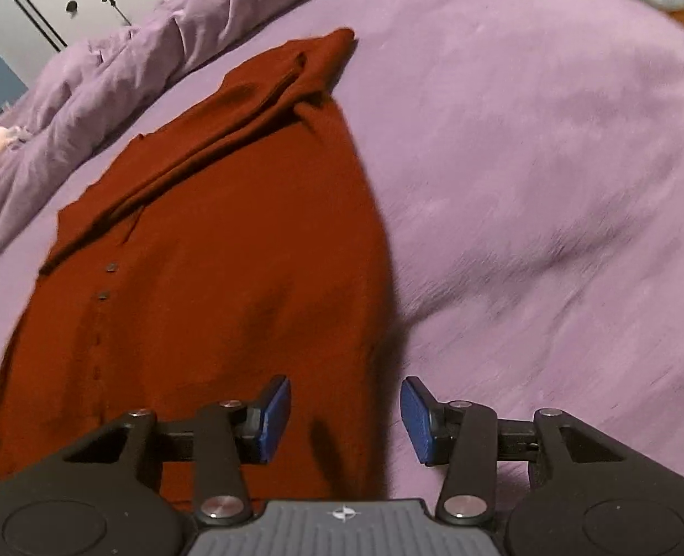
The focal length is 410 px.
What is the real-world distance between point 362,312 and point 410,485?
0.247ft

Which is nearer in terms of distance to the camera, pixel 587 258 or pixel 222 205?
pixel 587 258

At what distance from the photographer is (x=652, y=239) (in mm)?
147

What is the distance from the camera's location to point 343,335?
18.0 centimetres

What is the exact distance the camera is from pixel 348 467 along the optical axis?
151 millimetres

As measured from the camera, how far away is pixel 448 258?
0.18 metres

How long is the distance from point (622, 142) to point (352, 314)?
166 millimetres

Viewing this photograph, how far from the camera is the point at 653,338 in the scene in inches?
5.13

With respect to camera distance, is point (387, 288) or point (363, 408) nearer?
point (363, 408)

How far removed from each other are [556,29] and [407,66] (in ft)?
0.41

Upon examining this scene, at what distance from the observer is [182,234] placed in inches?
11.35

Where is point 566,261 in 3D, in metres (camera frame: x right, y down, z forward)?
(0.099, -0.008, 0.163)

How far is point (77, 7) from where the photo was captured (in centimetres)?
162.3

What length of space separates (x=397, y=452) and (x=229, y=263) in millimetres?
150

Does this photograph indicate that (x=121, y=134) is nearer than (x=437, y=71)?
No

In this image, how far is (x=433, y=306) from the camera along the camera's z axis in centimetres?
17.9

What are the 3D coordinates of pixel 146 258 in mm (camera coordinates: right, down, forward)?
(-150, -16, 293)

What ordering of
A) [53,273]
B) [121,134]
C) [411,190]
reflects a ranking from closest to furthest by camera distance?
[411,190], [53,273], [121,134]

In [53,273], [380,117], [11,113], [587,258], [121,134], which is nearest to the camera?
[587,258]

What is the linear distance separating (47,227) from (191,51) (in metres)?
0.42

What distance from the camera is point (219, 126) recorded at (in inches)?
14.55

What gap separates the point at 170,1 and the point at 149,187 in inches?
25.81

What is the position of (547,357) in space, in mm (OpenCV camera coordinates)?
(84, 32, 152)
